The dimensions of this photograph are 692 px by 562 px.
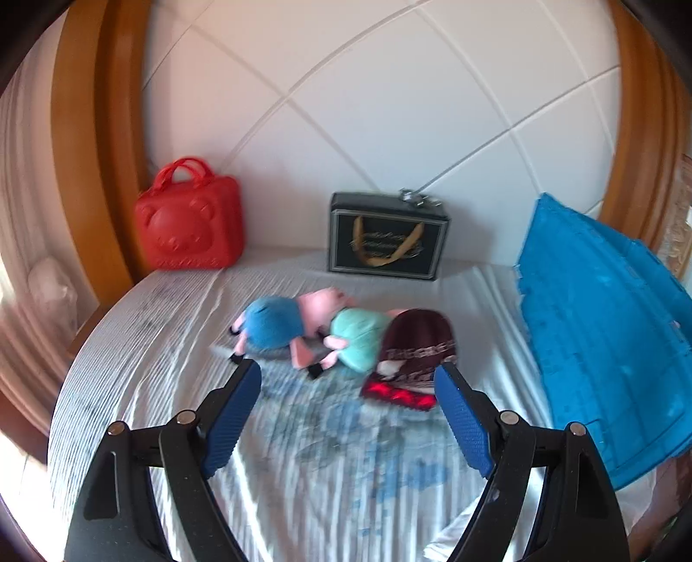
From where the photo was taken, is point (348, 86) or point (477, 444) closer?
point (477, 444)

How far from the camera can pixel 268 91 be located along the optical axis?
0.503 meters

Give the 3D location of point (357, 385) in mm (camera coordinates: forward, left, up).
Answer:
(422, -21, -154)

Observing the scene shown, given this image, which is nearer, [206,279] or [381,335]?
[381,335]

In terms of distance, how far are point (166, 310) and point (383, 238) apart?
21.43 inches

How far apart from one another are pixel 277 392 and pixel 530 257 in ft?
1.945

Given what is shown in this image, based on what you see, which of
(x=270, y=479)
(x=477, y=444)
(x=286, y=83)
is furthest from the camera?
(x=286, y=83)

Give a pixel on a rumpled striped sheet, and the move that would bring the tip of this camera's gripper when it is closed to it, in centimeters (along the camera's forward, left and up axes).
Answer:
[303,467], offset (17.5, 5.7, -20.6)

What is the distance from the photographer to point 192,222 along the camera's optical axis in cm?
53.8

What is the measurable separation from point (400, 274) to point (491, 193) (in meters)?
0.370

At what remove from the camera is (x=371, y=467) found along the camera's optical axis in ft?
1.020

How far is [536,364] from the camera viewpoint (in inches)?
17.42

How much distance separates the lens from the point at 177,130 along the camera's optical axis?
0.540 metres

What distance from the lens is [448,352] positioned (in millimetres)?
409

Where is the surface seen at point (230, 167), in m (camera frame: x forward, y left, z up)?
(0.624, 0.313, 0.344)

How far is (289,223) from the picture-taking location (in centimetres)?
73.0

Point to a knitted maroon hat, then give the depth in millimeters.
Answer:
[418, 346], 411 millimeters

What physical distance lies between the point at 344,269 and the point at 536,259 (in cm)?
46.3

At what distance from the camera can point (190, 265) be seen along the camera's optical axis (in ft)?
2.031
